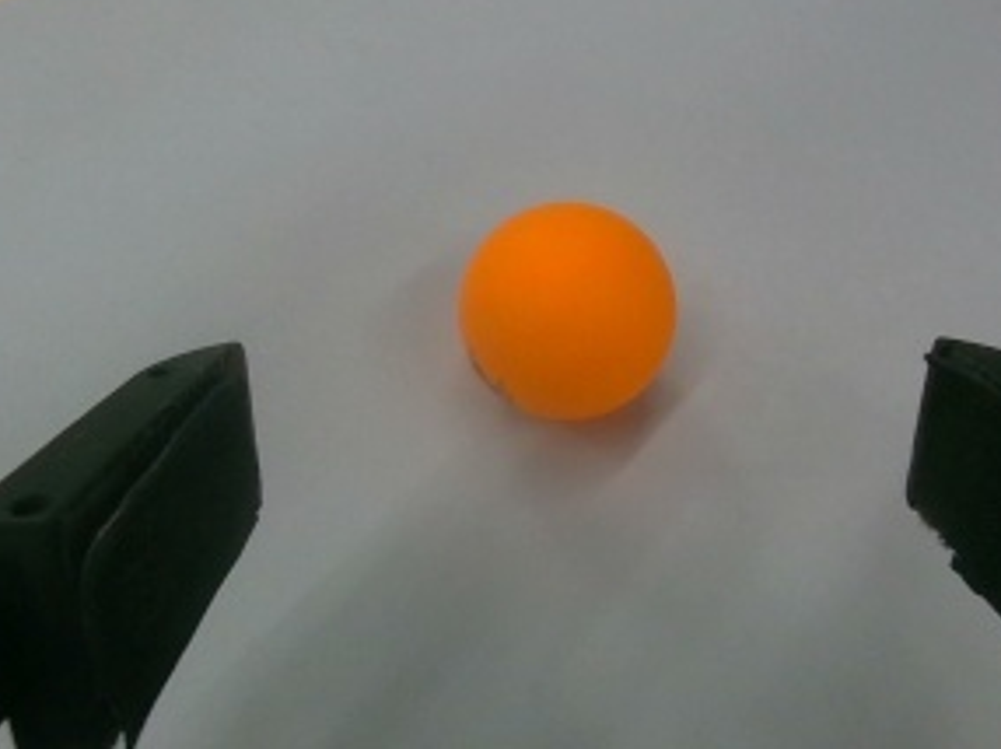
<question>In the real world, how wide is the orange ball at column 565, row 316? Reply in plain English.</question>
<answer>The real width of the orange ball at column 565, row 316 is roughly 3.7 centimeters.</answer>
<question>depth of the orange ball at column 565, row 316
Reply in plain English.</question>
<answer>The depth of the orange ball at column 565, row 316 is 12.6 centimeters.</answer>
